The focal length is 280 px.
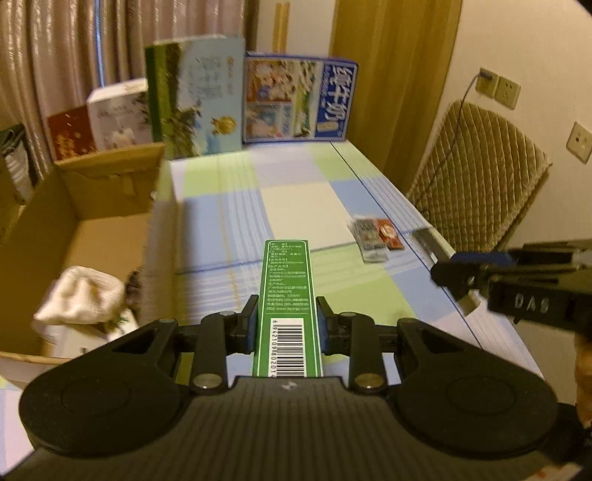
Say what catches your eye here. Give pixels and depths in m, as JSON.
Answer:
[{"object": "lighter", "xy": [439, 252], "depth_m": 0.443}, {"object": "quilted chair", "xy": [477, 178], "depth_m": 0.727}, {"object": "checked tablecloth", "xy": [229, 222], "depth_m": 0.450}, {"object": "open cardboard box", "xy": [93, 237], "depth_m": 0.386}]

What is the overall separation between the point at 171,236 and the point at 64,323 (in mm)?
194

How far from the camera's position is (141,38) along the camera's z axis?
954mm

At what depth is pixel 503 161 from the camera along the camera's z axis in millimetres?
624

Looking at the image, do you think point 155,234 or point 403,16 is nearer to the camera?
point 155,234

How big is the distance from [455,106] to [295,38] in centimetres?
59.8

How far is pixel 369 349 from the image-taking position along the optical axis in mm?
76

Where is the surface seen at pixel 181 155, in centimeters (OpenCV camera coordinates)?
(-24.4, -18.1, 57.7)

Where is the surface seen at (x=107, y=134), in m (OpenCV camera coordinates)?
(-0.387, -0.212, 0.466)

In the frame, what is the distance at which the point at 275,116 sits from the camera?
62.8cm

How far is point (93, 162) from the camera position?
347mm

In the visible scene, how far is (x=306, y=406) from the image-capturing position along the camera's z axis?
5.3 centimetres

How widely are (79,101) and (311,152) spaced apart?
1340mm

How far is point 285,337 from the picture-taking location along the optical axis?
11.7 centimetres

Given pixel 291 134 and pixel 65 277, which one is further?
pixel 291 134

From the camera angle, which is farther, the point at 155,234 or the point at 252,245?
the point at 252,245

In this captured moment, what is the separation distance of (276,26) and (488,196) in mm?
985

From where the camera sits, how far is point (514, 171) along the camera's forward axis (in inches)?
23.28
